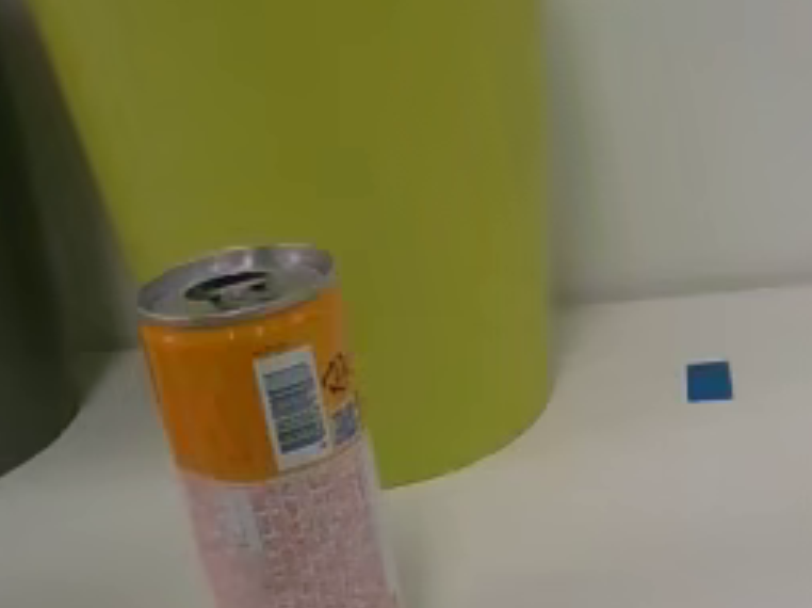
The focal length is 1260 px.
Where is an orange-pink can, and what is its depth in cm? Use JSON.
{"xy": [282, 484], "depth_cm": 31.9}
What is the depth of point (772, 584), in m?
0.403
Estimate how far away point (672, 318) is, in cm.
60.5
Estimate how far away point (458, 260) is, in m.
0.461
